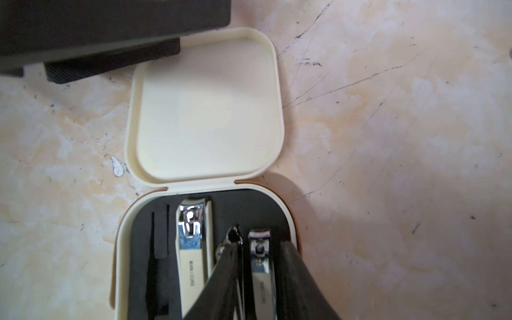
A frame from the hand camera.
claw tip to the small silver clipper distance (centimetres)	1.2
